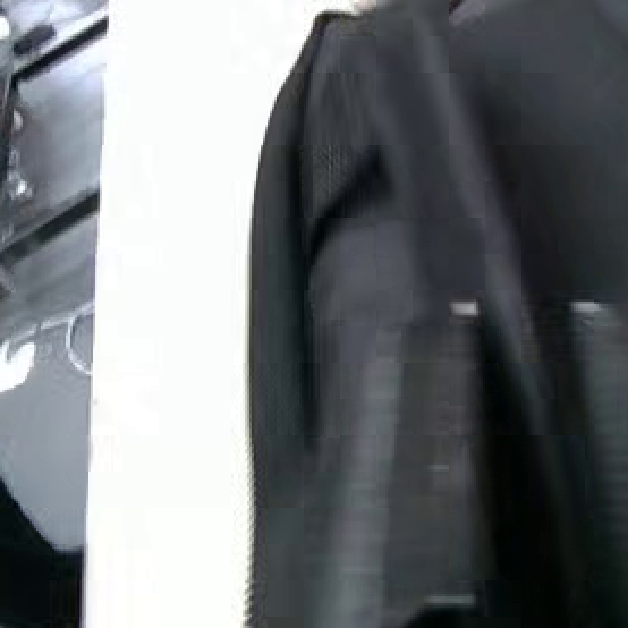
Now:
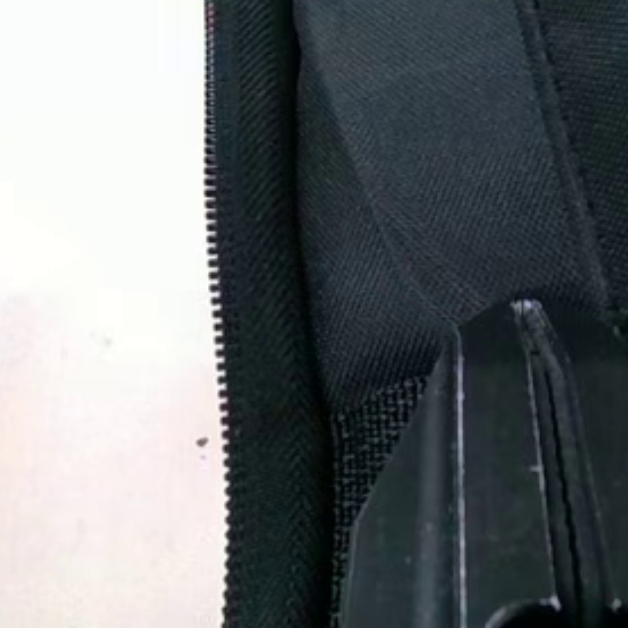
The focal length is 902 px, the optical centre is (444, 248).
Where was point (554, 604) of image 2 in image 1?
on the gripper
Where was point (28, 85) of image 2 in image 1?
[222, 470]
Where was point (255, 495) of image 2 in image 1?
on the gripper
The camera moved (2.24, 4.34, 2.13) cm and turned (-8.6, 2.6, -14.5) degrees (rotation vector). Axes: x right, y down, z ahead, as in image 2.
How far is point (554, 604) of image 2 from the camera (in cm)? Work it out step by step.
In image 1: it moves with the camera, so can't triangulate
Estimated depth: about 5.7 cm
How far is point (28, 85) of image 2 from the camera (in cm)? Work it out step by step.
In image 1: (222, 470)
Lens distortion: small
Corrected for the turn = (222, 470) rotated by (8.6, -2.6, 14.5) degrees = (152, 267)
Disparity in y = 267 - 85 = 182 px
Pixels from centre = 267 - 248 = 19 px
Depth = (focal length * move down - pixels from centre * move ahead) / disparity = (902 * 4.34 - 19 * 2.13) / 182 = (3914.68 - 40.47) / 182 = 3874.21 / 182 = 21.3 cm
